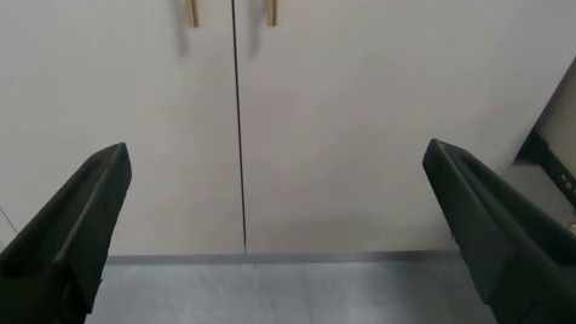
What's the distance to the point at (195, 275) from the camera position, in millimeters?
From the viewpoint of this photo, the point at (195, 275) is 858 millimeters away.
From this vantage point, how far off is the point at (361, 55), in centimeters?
The estimated depth of the point at (361, 55) from the camera is 50 centimeters.
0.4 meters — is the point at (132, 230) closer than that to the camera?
no
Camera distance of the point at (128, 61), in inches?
The point at (128, 61) lies at roughly 19 inches from the camera.
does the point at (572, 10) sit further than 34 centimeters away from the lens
yes
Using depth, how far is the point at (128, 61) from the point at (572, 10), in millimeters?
distance from the point at (128, 61) to the point at (572, 10) is roughly 517 millimeters
